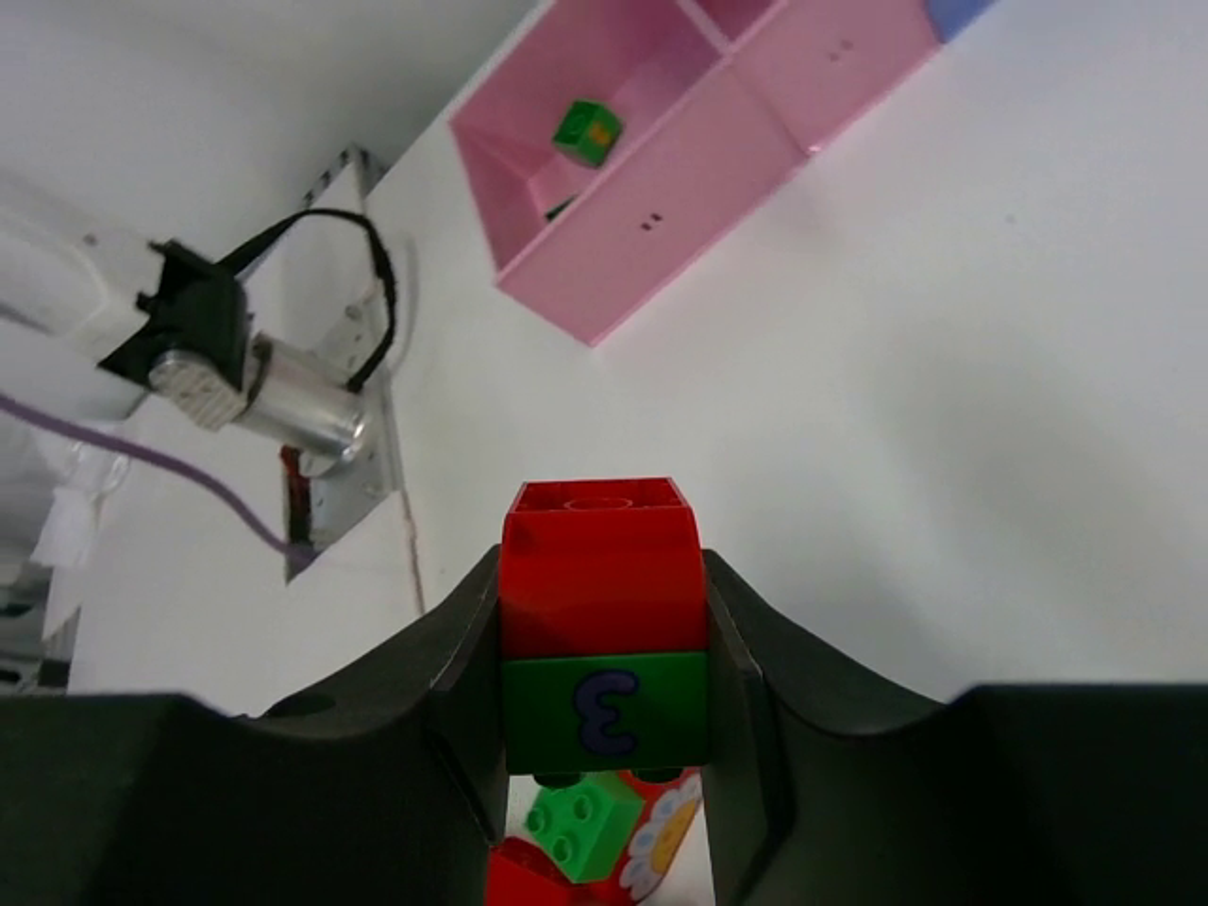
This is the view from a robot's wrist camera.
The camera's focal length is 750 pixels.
Ranked by vertical place in the image, with rank 1 nearest the top edge, which of the block @ <601, 567> or the green brick @ <586, 822> has the higher-numbered rank?
the green brick
Would the small green lego @ <589, 131> need a longer hook than the green brick @ <586, 822> to pull it in to the camera?
yes
If the robot collected items in top-down order as shown in the photo, which of the small green lego @ <589, 131> or the block @ <601, 567> would be collected later?
the block
